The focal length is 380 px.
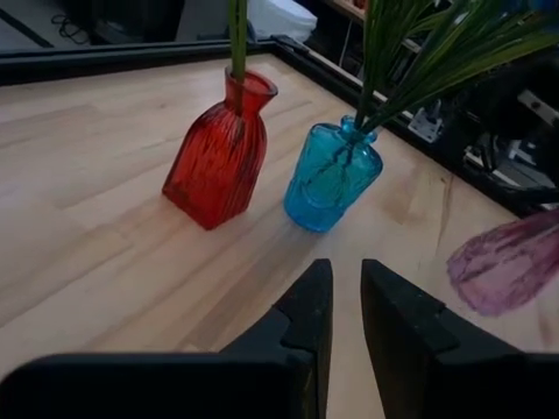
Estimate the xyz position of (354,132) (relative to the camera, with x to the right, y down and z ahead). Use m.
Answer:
(0.060, -0.062, 0.298)

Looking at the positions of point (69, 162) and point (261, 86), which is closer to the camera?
point (261, 86)

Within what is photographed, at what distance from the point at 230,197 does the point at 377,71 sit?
0.142 meters

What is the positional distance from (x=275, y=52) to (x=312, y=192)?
445 mm

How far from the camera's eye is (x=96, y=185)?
287 millimetres

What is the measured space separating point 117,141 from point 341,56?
9.324ft

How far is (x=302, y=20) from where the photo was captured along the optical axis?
2.229 meters

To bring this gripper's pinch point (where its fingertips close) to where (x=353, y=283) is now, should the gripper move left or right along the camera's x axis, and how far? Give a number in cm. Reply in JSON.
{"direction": "right", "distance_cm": 4.3}

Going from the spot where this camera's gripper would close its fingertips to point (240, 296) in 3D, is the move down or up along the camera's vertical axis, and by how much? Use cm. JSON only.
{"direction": "down", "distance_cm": 4.0}

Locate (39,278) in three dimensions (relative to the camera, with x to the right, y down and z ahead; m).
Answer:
(-0.132, 0.038, 0.219)

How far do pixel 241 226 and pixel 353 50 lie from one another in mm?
2859

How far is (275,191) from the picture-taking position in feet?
1.223

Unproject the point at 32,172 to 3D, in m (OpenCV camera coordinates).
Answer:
(-0.168, -0.025, 0.273)

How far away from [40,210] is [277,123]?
0.297m

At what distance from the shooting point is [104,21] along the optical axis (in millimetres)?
2094

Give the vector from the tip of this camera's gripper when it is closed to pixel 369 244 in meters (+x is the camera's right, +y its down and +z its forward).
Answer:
(0.070, 0.015, 0.261)

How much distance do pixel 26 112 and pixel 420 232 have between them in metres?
0.396

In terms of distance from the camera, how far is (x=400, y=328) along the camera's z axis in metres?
0.069

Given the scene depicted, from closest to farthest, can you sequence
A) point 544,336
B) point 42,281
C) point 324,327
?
1. point 324,327
2. point 42,281
3. point 544,336

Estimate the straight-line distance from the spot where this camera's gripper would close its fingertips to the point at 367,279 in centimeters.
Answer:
1.8

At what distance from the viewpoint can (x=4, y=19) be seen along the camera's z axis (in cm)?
193.7

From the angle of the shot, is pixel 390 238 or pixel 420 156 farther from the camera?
pixel 420 156

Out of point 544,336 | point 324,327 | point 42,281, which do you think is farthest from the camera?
point 544,336

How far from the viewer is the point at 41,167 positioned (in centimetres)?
28.0

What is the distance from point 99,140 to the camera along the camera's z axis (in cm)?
32.6

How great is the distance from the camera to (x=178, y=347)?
0.719ft

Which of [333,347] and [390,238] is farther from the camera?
[390,238]
